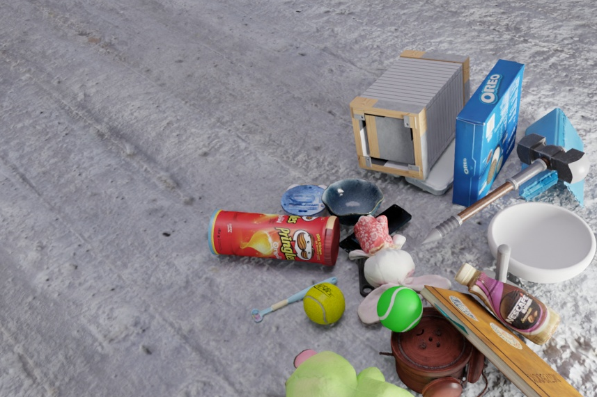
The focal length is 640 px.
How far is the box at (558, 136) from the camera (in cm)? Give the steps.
Endpoints: (556, 107), (581, 206)
Actual size ≈ 20.4 cm
Size in pixels = sqrt((581 - 556)^2 + (206 - 107)^2) = 102 px
Depth = focal length * actual size / size in pixels = 640 * 20.4 / 102 = 128.0 cm
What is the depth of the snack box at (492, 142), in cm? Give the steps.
Endpoints: (495, 64), (477, 200)
Actual size ≈ 26.3 cm
Size in pixels = sqrt((495 - 477)^2 + (200 - 64)^2) = 137 px
Depth = focal length * actual size / size in pixels = 640 * 26.3 / 137 = 122.9 cm
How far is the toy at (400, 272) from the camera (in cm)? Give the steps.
Endpoints: (358, 219), (450, 287)
Actual size ≈ 18.8 cm
Size in pixels = sqrt((450 - 358)^2 + (287 - 219)^2) = 114 px
Depth = focal length * actual size / size in pixels = 640 * 18.8 / 114 = 105.5 cm
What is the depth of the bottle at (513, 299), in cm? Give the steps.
Endpoints: (457, 272), (553, 332)
Actual size ≈ 17.4 cm
Size in pixels = sqrt((553 - 457)^2 + (332 - 272)^2) = 113 px
Depth = focal length * actual size / size in pixels = 640 * 17.4 / 113 = 98.5 cm
